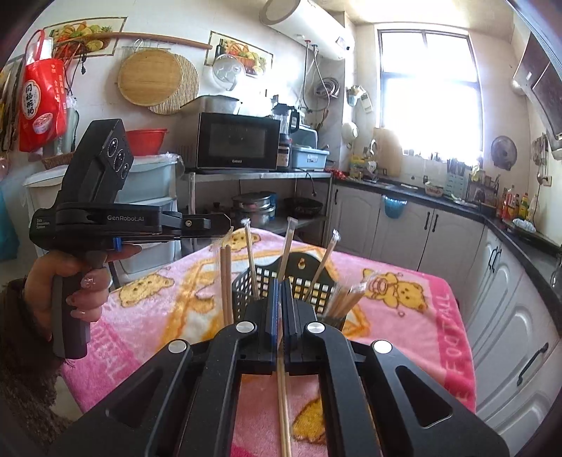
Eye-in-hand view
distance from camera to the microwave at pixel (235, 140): 0.91 meters.
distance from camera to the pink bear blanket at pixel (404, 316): 0.41 meters.
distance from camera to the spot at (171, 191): 0.85 meters.
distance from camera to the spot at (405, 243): 1.38 meters.
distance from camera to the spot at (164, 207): 0.82 meters.
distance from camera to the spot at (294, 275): 0.35 meters.
